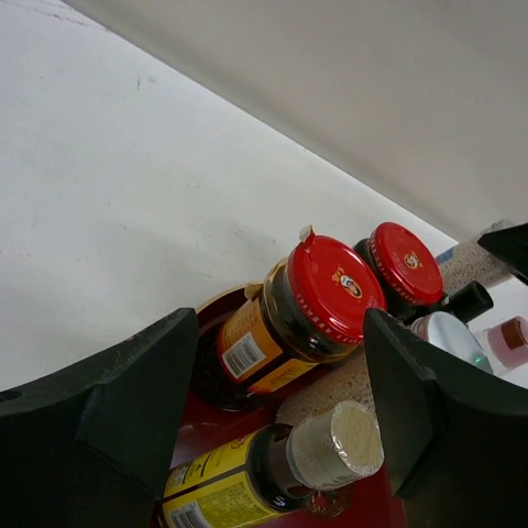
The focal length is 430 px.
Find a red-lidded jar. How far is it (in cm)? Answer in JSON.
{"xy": [301, 323], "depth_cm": 22.2}
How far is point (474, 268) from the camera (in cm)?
43.9
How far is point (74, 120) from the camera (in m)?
0.366
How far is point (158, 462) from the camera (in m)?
0.110
